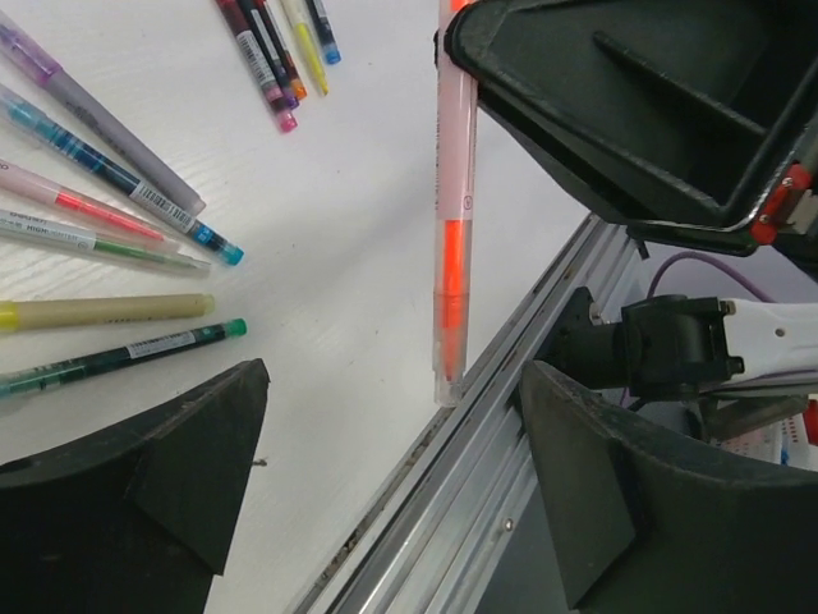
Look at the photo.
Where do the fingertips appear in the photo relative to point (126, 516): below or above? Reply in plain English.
The fingertips appear above point (126, 516) in the photo.
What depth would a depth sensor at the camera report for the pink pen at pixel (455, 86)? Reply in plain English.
Close to 11.9 centimeters.
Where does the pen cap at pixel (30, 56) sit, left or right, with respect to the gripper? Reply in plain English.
Looks like left.
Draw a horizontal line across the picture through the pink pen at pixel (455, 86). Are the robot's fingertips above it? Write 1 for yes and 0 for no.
0.
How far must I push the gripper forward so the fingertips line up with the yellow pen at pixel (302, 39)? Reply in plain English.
26.0 centimeters forward.
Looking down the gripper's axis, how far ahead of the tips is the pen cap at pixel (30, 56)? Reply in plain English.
13.5 centimeters forward.
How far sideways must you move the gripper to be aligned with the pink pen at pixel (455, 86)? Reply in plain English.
Maybe 1.6 centimeters to the right.
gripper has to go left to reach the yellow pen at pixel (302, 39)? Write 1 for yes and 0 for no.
1
